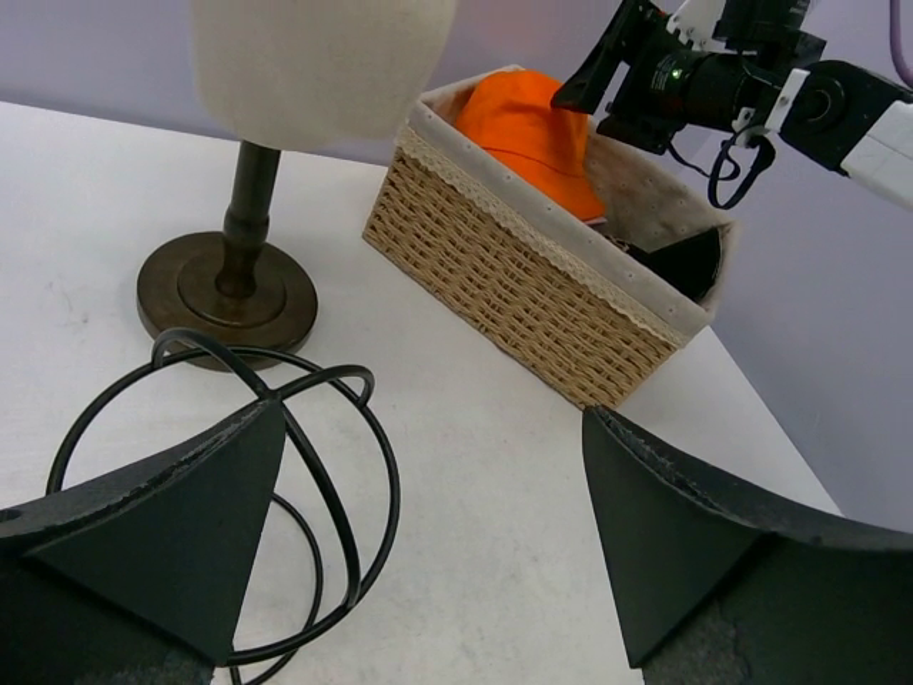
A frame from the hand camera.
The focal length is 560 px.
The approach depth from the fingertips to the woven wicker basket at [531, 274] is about thirty-four centimetres.
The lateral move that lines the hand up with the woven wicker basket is eight centimetres right.
